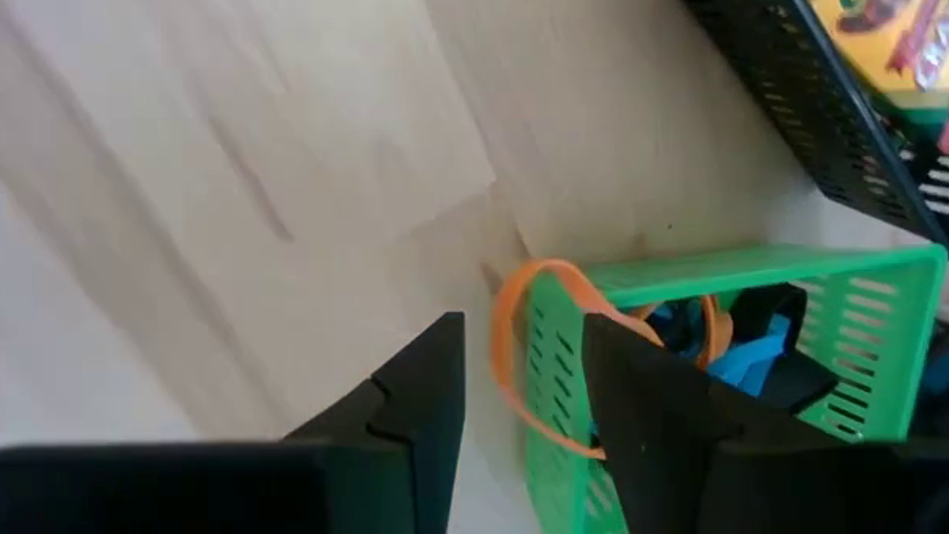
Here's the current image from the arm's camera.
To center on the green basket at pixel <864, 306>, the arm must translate right.
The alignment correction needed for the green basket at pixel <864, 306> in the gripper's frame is 14 cm to the right and 4 cm down.
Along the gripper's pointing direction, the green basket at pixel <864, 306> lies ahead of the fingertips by 9 cm.
